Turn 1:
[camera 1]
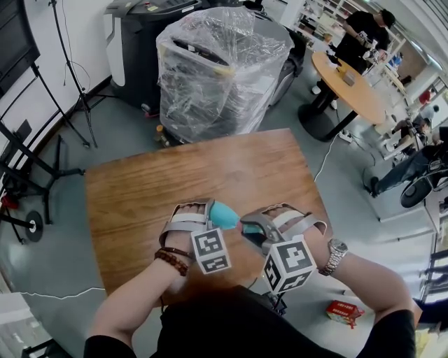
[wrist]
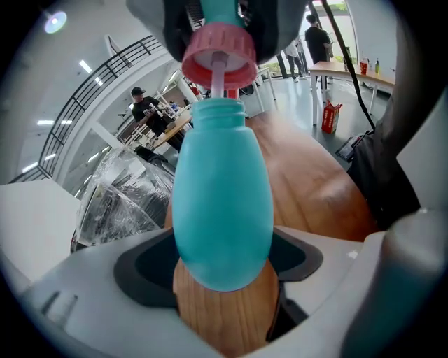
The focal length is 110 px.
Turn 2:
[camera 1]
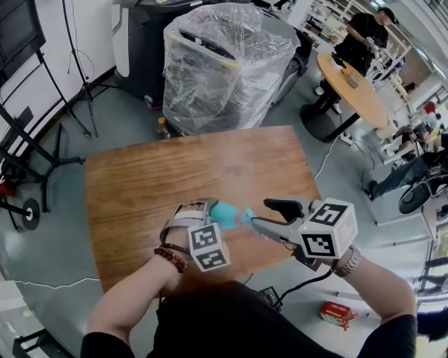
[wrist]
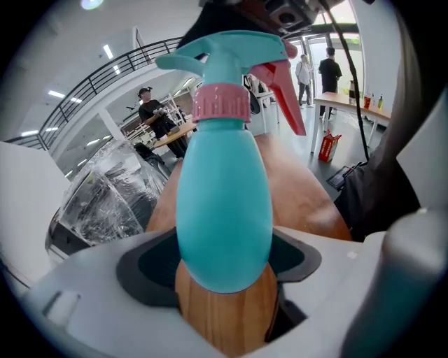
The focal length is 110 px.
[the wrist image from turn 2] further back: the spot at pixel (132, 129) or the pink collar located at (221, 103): the spot at pixel (132, 129)
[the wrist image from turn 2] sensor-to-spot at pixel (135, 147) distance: 105 cm
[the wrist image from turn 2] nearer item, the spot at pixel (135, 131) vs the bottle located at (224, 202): the bottle located at (224, 202)
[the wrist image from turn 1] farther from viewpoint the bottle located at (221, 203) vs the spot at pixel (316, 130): the spot at pixel (316, 130)
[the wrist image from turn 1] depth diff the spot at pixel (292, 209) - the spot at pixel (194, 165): 15 cm
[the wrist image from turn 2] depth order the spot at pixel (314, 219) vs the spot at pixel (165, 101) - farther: the spot at pixel (165, 101)
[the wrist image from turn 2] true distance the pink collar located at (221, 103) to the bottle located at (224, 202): 5 cm
